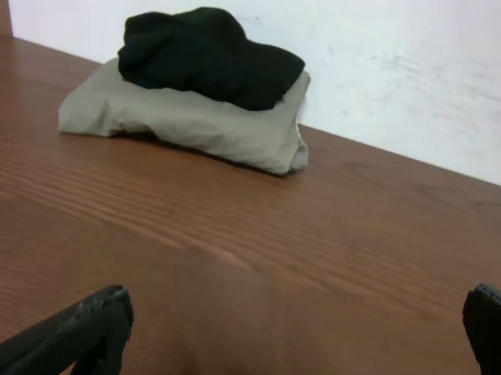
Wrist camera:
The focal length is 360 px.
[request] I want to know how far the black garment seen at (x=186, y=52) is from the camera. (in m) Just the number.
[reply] 0.431
